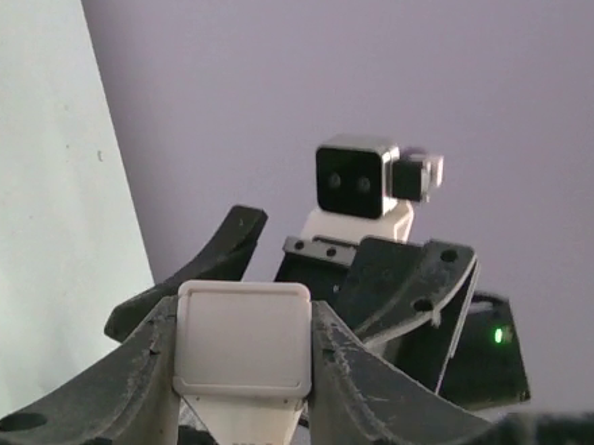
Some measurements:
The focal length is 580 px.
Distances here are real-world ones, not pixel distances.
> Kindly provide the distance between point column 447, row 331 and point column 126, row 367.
Approximately 19.6 centimeters.
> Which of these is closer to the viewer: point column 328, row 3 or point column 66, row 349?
Point column 66, row 349 sits closer.
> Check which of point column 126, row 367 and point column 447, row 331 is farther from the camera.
My answer is point column 447, row 331.
